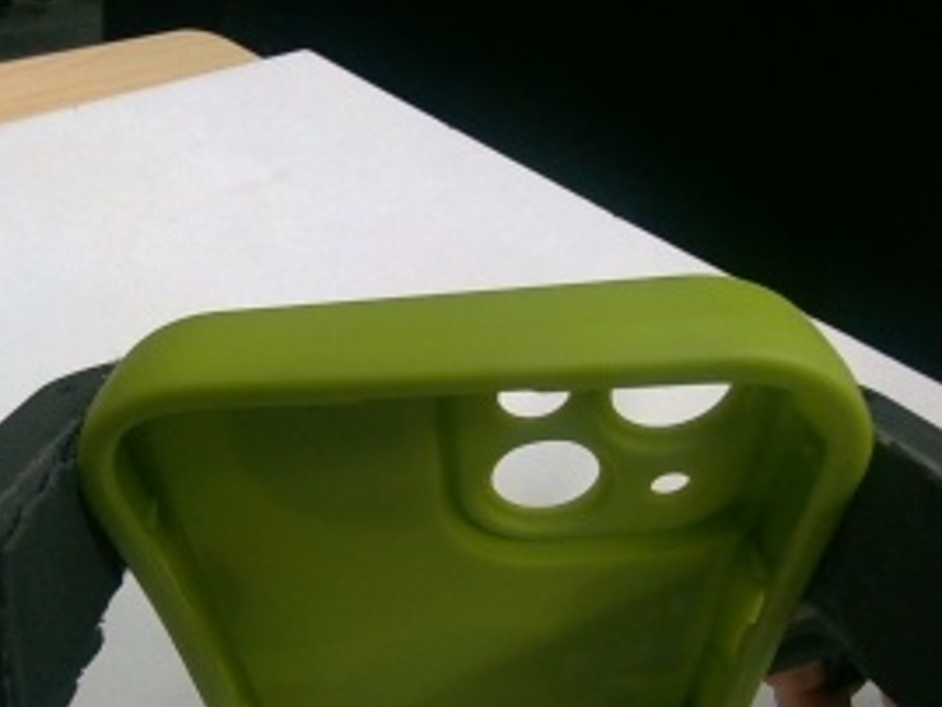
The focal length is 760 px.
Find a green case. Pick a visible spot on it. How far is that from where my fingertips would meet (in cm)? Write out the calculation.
Where the fingertips would meet: pixel (446, 407), depth ≈ 11.4 cm
Green case: pixel (435, 621), depth ≈ 9.7 cm
Forward = object depth - fingertip depth = 9.7 - 11.4 = -1.7 cm
Right of the fingertips ≈ -0.3 cm
Down from the fingertips ≈ 2.6 cm
Distance = √(forward² + right² + down²) = √((-1.7)² + (-0.3)² + 2.6²) = 3.1 cm
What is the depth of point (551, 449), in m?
0.302
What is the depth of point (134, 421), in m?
0.073
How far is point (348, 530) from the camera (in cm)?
8.8
